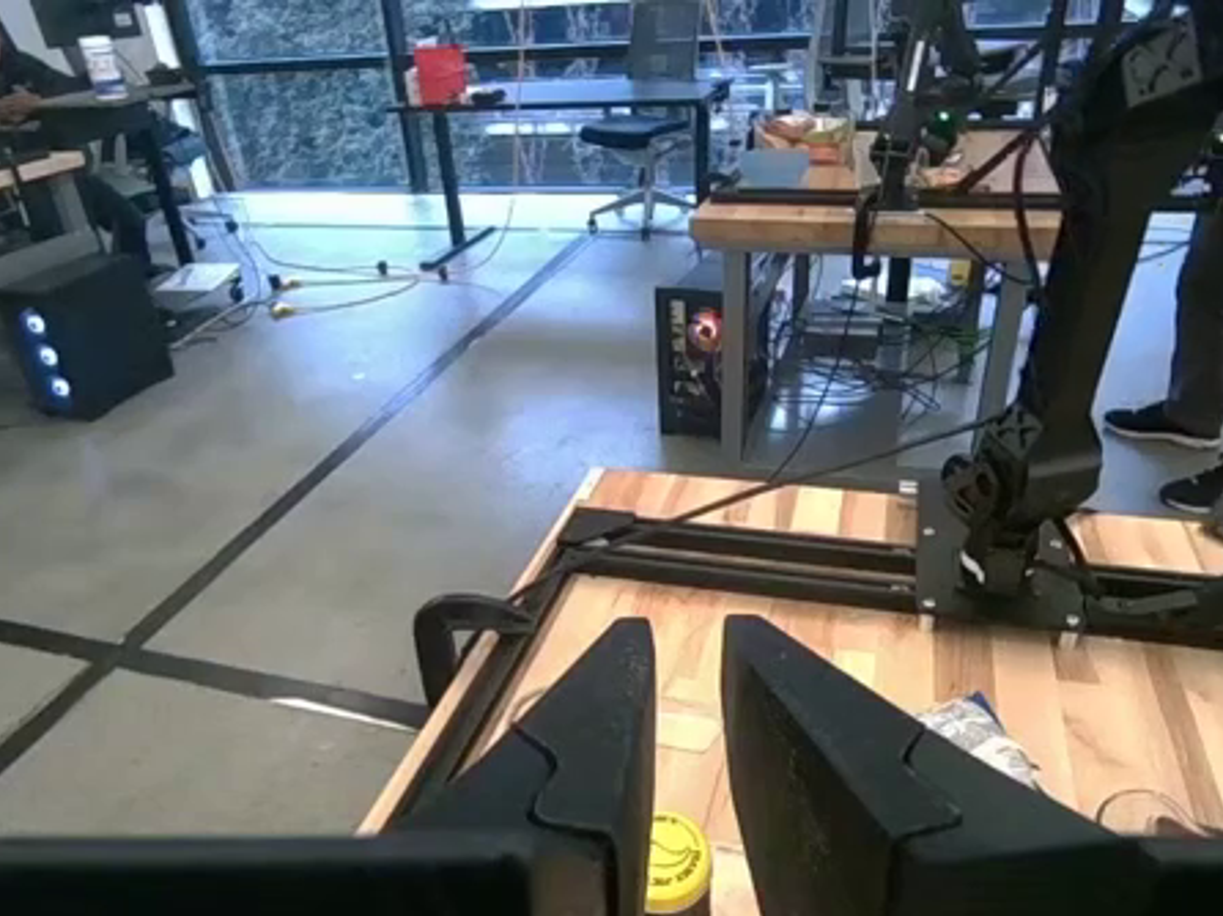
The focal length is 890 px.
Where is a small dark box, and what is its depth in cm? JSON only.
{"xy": [78, 314], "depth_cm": 321.5}
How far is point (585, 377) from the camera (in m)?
3.31
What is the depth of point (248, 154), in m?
5.38
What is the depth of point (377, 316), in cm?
405.7
